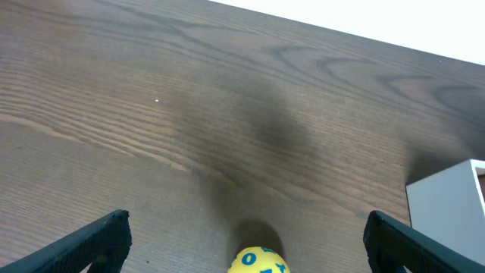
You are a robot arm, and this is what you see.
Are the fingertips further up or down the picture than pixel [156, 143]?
Down.
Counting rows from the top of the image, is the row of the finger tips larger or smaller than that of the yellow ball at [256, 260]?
Smaller.
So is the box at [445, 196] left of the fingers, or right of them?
Right.
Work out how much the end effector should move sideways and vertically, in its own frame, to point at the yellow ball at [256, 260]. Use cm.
1.1 cm right / 13.8 cm down.
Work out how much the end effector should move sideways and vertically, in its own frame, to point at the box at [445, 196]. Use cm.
22.8 cm right / 11.1 cm down.
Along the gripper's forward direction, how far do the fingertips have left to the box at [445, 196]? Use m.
0.149 m.
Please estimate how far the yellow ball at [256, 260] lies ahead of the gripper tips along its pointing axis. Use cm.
8.9 cm.
